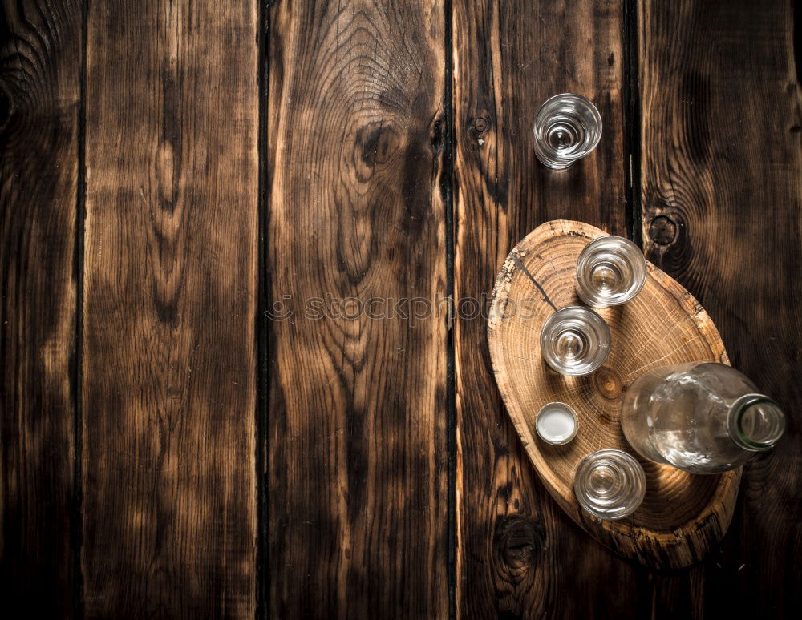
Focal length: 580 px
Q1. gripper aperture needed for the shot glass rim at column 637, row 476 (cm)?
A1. Somewhere near 4.8 cm.

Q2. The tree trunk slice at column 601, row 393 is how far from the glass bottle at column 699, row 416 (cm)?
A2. Straight line: 6.2 cm.

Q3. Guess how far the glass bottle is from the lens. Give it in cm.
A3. It's 34.5 cm away.

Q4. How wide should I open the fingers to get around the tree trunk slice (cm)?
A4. I'd put it at 15.0 cm.

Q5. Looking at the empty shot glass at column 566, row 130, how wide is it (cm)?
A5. About 4.9 cm across.

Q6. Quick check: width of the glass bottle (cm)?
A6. I'd estimate 6.7 cm.

